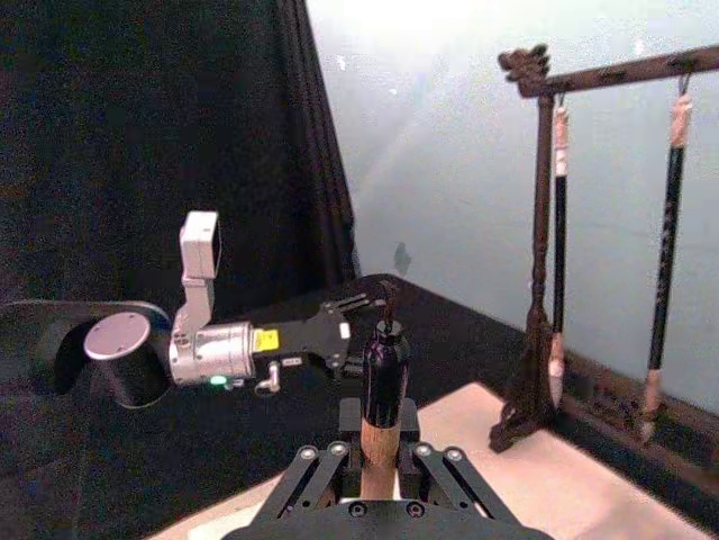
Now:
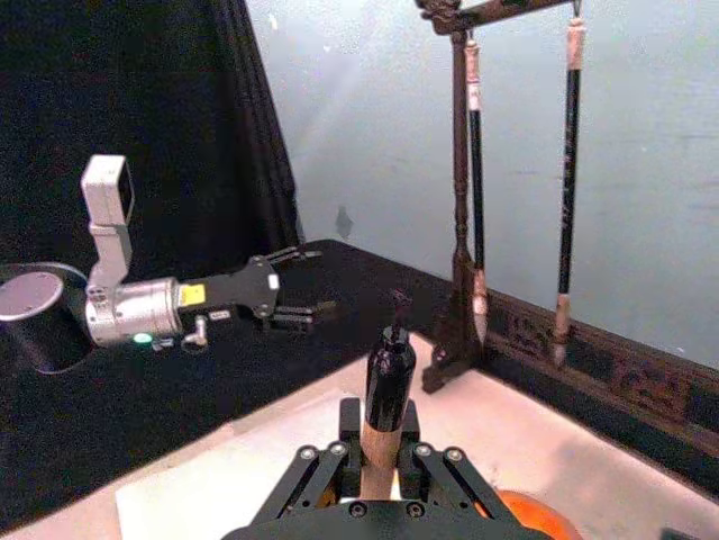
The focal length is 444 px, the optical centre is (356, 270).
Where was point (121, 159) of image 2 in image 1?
[214, 216]
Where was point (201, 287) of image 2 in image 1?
[275, 333]
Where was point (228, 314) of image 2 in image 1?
[300, 361]
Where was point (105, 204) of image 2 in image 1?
[198, 258]
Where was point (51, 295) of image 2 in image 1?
[140, 336]
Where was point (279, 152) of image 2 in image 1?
[340, 187]
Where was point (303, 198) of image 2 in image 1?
[361, 231]
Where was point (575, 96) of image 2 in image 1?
[678, 173]
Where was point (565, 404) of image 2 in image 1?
[649, 480]
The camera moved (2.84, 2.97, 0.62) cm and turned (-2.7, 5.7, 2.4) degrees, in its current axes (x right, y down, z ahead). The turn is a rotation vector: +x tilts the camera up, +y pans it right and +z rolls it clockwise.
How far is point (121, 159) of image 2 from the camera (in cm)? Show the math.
In image 1: (214, 216)
Lens distortion: small
With the camera's turn undone = (214, 216) rotated by (2.7, -5.7, -2.4) degrees = (160, 199)
Shift in y = 199 - 159 = 40 px
Pixels from centre = 199 - 270 = -71 px
Depth = (focal length * move down - pixels from centre * move ahead) / shift = (444 * 2.97 - (-71) * 0.62) / 40 = (1318.68 - (-44.02)) / 40 = 1362.7 / 40 = 34.1 cm
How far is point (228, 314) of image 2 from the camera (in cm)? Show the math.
In image 1: (300, 361)
Lens distortion: small
With the camera's turn undone = (300, 361) rotated by (2.7, -5.7, -2.4) degrees = (259, 344)
Shift in x = 259 - 228 = 31 px
Pixels from centre = 259 - 356 = -97 px
Depth = (focal length * move right - pixels from centre * move ahead) / shift = (444 * 2.84 - (-97) * 0.62) / 31 = (1260.96 - (-60.14)) / 31 = 1321.1 / 31 = 42.6 cm
